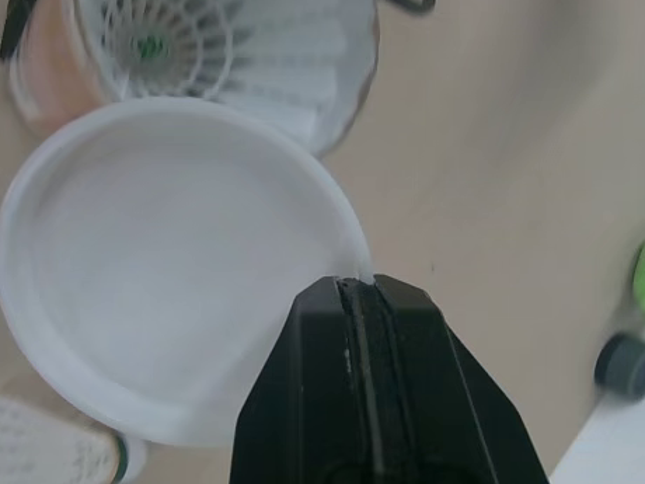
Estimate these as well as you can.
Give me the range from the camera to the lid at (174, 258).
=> 4.3 in
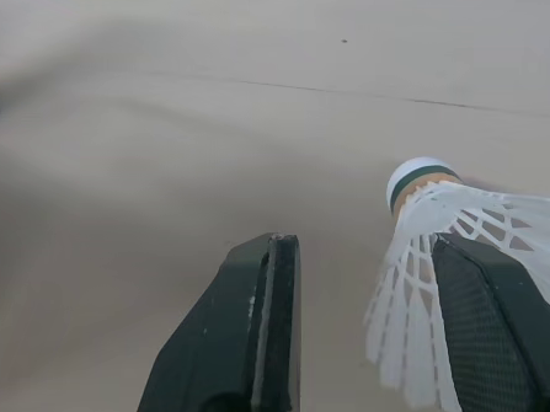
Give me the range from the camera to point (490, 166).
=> 6.9 in
